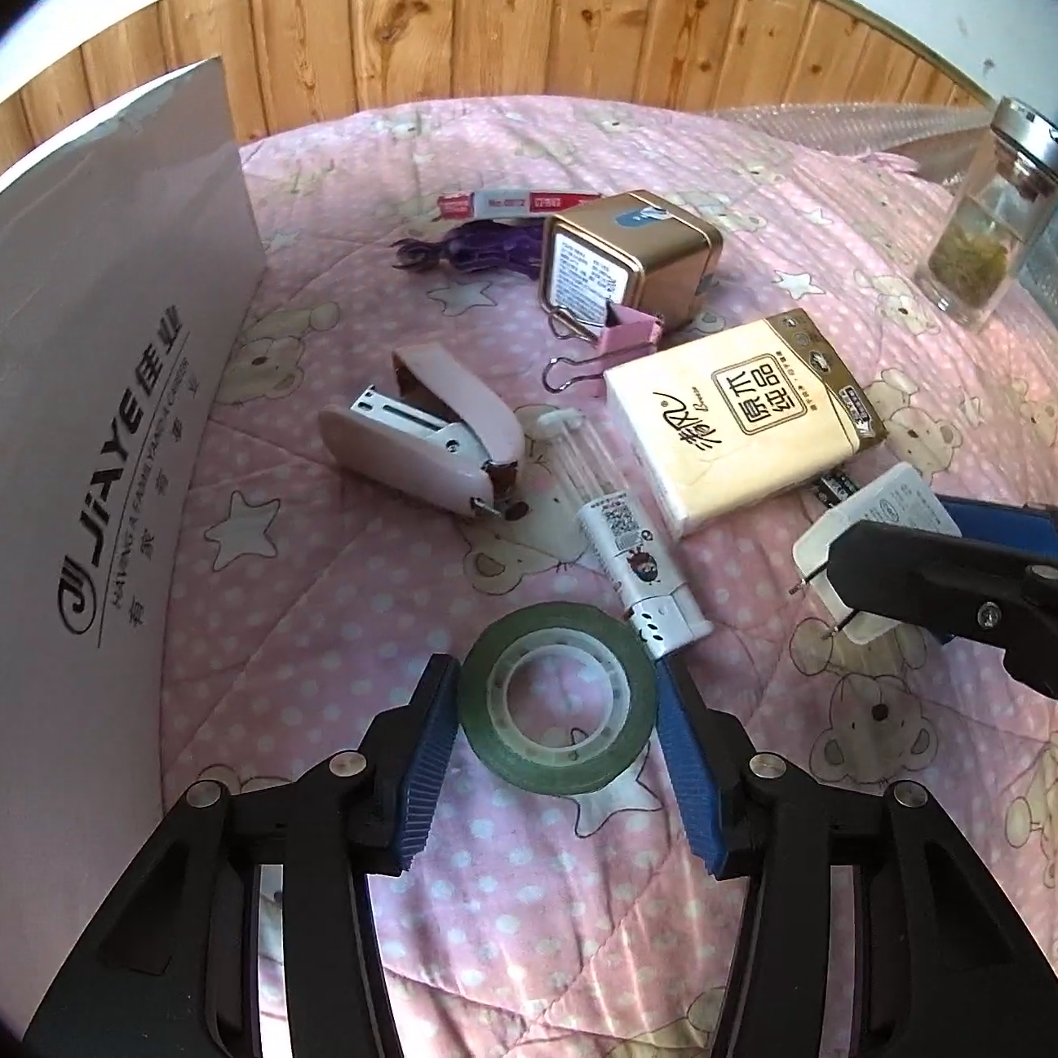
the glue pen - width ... 1.8 centimeters
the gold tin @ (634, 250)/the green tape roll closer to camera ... the green tape roll
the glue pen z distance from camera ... 12.6 centimeters
